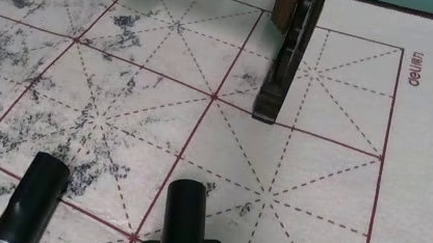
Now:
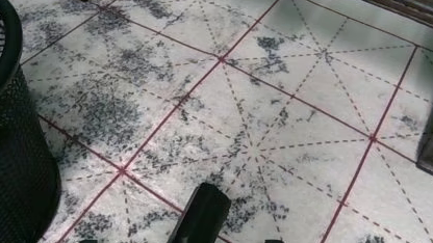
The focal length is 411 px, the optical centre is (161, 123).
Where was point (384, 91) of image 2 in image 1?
[229, 54]
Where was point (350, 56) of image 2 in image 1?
[200, 25]
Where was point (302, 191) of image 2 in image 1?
[142, 151]
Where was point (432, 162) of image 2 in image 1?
[263, 111]
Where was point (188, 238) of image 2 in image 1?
[20, 203]
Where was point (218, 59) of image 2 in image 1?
[72, 40]
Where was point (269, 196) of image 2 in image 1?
[111, 159]
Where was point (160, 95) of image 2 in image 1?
[13, 78]
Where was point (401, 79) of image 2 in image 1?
[245, 41]
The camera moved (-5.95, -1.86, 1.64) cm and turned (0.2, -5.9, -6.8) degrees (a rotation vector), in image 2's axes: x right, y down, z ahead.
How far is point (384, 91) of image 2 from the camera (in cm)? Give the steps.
In image 1: (229, 54)
Lens distortion: small
With the camera's turn undone = (229, 54) rotated by (-0.2, 5.9, 6.8) degrees = (281, 65)
Disparity in x = 281 − 384 = -103 px
Pixels from centre = 281 − 161 = 120 px
Depth = (focal length × move right − pixels from centre × move ahead) / disparity = (411 × (-5.95) − 120 × 1.64) / (-103) = (-2445.45 − 196.8) / (-103) = -2642.25 / (-103) = 25.7 cm
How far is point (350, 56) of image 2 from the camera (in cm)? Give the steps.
In image 1: (200, 25)
Lens distortion: small
With the camera's turn undone = (200, 25) rotated by (-0.2, 5.9, 6.8) degrees = (255, 33)
Disparity in x = 255 − 350 = -95 px
Pixels from centre = 255 − 161 = 94 px
Depth = (focal length × move right − pixels from centre × move ahead) / disparity = (411 × (-5.95) − 94 × 1.64) / (-95) = (-2445.45 − 154.16) / (-95) = -2599.61 / (-95) = 27.4 cm
